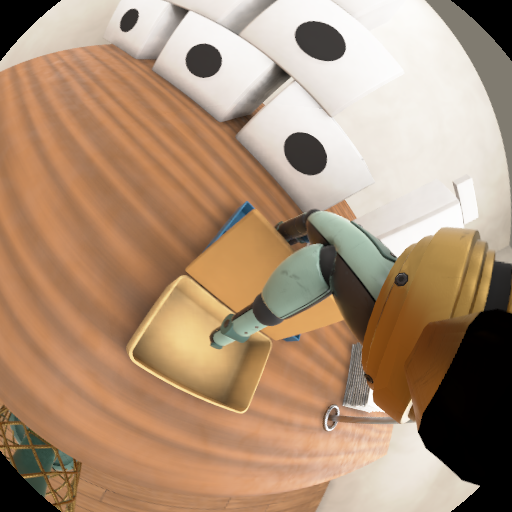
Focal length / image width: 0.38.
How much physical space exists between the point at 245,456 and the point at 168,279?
27.9 cm

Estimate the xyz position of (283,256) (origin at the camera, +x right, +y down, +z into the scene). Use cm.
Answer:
(2.1, 0.0, 14.4)

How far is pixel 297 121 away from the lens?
34.7 cm

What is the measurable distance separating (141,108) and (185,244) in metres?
0.309

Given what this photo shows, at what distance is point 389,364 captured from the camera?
3.2 cm

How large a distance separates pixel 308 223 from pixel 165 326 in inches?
7.21

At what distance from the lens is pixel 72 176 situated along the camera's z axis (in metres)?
0.155

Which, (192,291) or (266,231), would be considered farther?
(192,291)

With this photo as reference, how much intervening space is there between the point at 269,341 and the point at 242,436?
0.154m

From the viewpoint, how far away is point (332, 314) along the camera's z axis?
0.566 feet

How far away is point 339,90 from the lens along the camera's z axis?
26.3 cm

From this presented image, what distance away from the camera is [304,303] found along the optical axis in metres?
0.080

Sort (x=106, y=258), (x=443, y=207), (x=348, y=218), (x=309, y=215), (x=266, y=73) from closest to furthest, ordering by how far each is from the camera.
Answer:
1. (x=309, y=215)
2. (x=106, y=258)
3. (x=443, y=207)
4. (x=266, y=73)
5. (x=348, y=218)

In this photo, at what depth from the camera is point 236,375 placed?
219 mm

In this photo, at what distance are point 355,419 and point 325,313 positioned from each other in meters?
0.321

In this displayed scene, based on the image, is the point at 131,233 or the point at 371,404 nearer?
the point at 131,233

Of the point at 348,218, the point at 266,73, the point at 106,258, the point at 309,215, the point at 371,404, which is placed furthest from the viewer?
the point at 348,218

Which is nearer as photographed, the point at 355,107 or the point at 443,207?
the point at 443,207

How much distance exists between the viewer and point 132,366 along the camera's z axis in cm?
15.0

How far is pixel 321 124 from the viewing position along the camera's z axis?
0.333 metres

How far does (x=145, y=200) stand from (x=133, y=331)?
0.167m

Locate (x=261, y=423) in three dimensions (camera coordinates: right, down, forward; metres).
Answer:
(0.008, 0.249, 0.213)

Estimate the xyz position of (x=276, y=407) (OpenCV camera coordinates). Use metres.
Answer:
(0.032, 0.240, 0.241)
